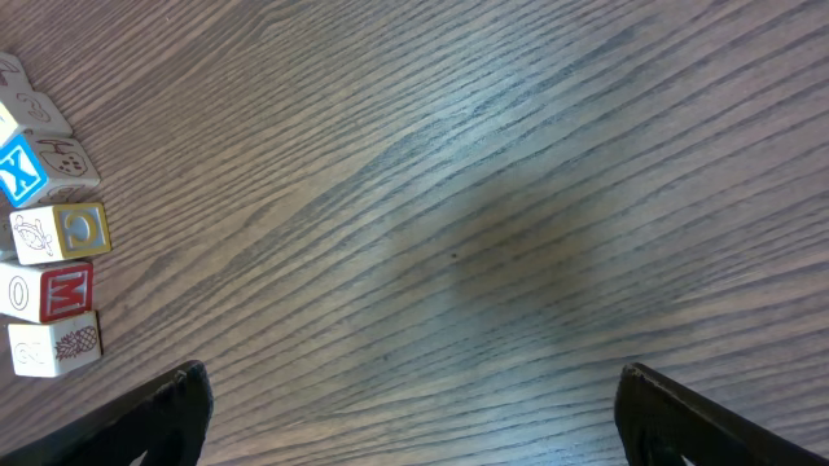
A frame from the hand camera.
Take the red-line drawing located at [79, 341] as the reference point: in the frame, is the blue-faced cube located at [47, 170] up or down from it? up
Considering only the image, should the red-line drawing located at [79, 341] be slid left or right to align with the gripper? right
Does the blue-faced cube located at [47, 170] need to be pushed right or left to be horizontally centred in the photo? right
